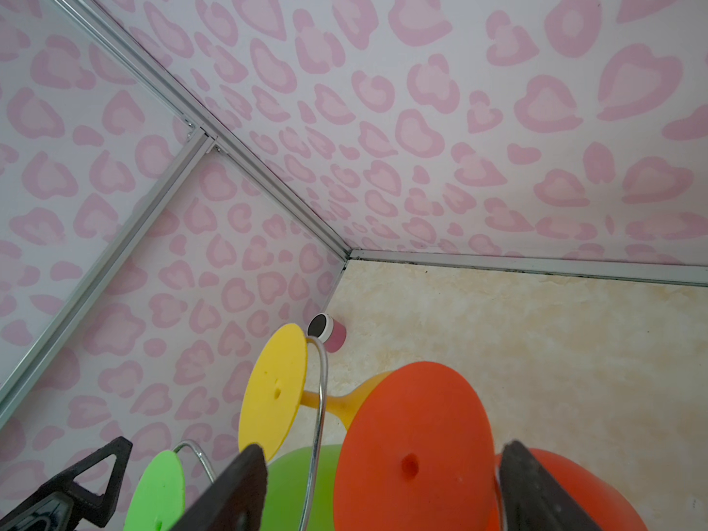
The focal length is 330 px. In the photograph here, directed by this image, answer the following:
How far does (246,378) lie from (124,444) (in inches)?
17.18

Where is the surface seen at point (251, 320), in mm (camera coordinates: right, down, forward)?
(-227, 118, 755)

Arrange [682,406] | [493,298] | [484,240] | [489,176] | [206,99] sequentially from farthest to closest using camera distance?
[206,99], [484,240], [493,298], [489,176], [682,406]

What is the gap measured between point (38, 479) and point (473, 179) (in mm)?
805

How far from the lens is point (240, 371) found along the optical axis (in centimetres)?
74.7

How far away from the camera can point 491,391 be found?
0.434m

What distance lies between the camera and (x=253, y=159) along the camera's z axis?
0.703 metres

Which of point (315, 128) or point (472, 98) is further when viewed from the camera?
point (315, 128)

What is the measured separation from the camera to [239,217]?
0.722 meters

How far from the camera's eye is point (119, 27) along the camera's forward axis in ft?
1.828

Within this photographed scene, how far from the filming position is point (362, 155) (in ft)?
1.731

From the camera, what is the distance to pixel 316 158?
0.600 meters

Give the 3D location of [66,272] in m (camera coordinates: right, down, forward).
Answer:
(-0.456, 0.012, 0.558)

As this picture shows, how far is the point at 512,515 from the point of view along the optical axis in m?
0.080

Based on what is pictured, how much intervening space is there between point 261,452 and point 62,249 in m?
0.638

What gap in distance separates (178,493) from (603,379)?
0.426 metres

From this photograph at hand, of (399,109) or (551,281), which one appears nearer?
(399,109)

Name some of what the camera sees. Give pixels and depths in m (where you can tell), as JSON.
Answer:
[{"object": "black lid", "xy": [317, 324], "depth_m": 0.671}, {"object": "red wine glass", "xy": [413, 462]}]
